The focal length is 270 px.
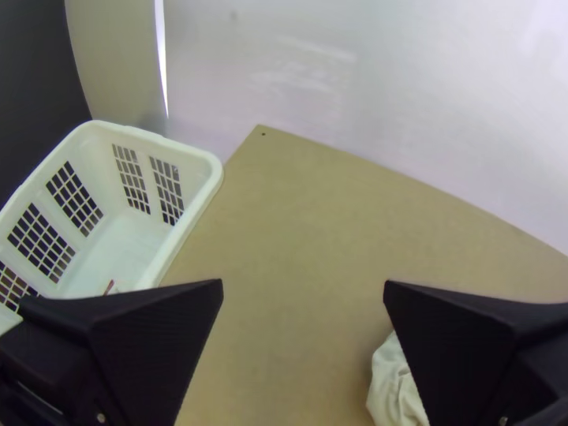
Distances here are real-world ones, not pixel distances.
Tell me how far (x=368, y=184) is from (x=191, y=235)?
295mm

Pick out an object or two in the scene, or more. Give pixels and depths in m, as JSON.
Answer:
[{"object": "basket", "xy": [215, 170], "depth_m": 0.414}]

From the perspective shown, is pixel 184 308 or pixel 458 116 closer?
pixel 184 308

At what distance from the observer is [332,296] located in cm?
32.2

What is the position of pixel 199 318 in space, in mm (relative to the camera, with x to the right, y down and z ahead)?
(-30, 36, 85)

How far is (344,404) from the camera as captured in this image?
24.1 cm

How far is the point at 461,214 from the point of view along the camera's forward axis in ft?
1.409

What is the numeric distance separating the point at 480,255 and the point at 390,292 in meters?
0.409

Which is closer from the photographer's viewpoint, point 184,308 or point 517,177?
point 184,308

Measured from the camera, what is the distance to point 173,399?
6.5 centimetres

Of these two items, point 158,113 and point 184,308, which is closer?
point 184,308

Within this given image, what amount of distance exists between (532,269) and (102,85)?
140.1cm

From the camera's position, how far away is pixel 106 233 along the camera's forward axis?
0.599m

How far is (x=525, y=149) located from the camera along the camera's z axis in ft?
1.322

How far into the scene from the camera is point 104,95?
816 millimetres

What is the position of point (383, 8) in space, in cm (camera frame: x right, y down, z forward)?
(16.8, -36.5, 35.6)

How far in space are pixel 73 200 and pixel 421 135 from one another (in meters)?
0.799

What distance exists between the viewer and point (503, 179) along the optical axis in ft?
1.566
